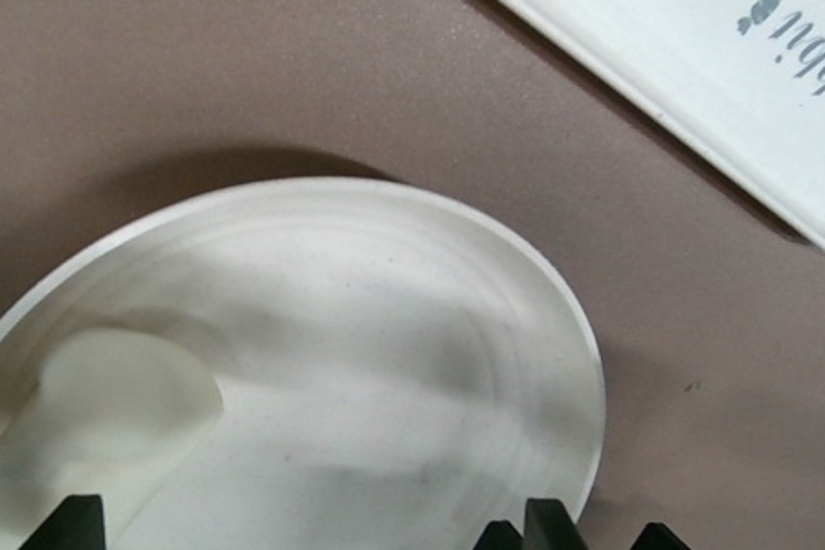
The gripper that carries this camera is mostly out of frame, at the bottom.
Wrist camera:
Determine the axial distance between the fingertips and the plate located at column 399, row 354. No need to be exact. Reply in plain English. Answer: The approach-axis offset between the TCP and the plate located at column 399, row 354 is 5 centimeters.
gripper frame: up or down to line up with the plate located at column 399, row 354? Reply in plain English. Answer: In the tool frame, the vertical direction toward the plate located at column 399, row 354 is up.
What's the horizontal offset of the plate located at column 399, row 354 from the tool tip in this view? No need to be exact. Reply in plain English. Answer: Seen from the wrist camera, the plate located at column 399, row 354 is offset from the fingertips by 2 centimeters to the right.
